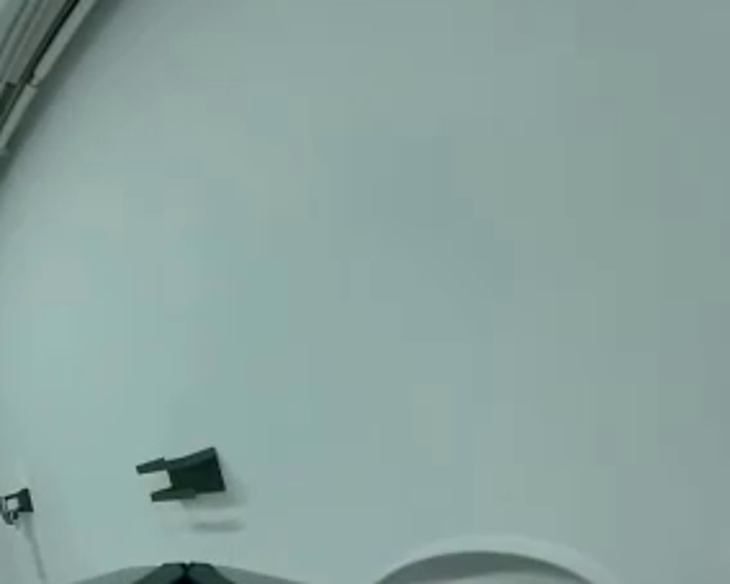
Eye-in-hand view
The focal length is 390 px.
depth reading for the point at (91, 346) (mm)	852
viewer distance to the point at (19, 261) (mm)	1049
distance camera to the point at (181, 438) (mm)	718
